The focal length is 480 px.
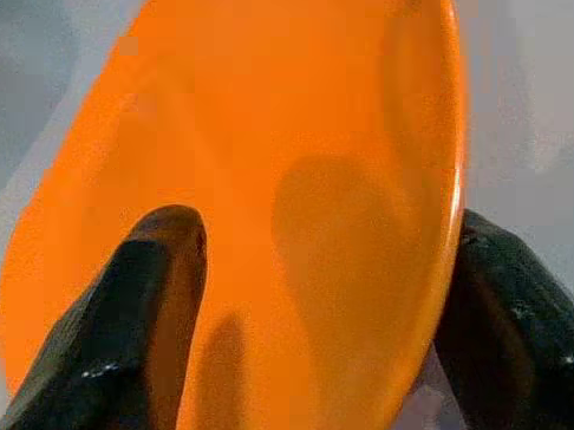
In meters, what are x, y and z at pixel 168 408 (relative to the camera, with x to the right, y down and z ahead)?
(-0.018, 0.029, 0.073)

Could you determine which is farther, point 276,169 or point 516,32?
point 276,169

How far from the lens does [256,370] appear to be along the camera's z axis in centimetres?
11.9

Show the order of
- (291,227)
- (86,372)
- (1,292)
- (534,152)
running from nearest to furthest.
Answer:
(86,372)
(534,152)
(291,227)
(1,292)

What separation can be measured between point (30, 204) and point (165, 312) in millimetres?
219

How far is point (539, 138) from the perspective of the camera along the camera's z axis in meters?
0.097

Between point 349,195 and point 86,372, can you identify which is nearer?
point 86,372

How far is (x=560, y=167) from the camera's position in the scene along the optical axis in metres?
0.094

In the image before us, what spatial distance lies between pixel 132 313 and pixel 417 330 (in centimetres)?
4.1

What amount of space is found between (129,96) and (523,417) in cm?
21.0

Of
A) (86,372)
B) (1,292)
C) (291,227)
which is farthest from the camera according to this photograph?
(1,292)

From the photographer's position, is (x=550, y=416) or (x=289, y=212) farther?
(x=289, y=212)

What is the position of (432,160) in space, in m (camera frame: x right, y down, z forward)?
(0.027, -0.010, 0.087)

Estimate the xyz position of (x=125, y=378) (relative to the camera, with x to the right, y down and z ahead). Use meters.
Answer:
(-0.020, 0.020, 0.060)

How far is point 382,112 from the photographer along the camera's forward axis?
10.9 centimetres

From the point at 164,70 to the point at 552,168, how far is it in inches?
6.76

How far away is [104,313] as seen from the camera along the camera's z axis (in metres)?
0.066

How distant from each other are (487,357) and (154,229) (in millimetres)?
57

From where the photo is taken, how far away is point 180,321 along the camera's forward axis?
0.266 feet

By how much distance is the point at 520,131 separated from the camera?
9.9 cm

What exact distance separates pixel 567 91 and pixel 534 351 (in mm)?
59

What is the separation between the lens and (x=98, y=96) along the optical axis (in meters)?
0.238

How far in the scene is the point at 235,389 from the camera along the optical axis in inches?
4.78
